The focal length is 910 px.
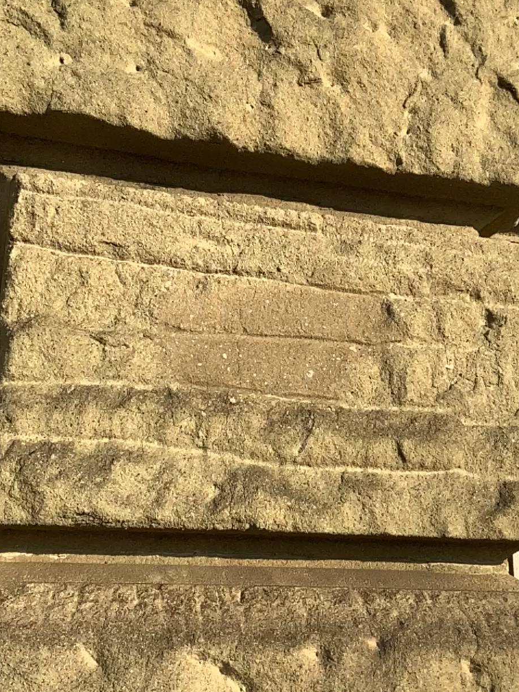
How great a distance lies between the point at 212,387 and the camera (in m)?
1.12

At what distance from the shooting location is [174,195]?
1.21 metres

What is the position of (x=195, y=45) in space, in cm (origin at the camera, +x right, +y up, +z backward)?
(-9, 41, -124)

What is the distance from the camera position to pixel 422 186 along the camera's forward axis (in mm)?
1354

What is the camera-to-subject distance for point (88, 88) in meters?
1.17

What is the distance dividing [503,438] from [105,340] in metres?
0.54

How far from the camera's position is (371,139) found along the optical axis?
1.29m

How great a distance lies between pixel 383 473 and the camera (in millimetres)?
1138

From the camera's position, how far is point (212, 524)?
3.49ft

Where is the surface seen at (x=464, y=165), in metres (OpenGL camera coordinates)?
(0.30, 0.26, -1.31)

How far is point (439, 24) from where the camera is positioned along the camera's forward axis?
1361 mm

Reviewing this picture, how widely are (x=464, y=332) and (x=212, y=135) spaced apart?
439 millimetres

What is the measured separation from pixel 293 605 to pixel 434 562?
0.87 ft

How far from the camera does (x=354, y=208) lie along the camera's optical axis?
1.34 m

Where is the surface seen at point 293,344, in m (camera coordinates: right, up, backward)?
(0.04, 0.00, -1.18)

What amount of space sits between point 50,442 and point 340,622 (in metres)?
0.39

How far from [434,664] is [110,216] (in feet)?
2.23
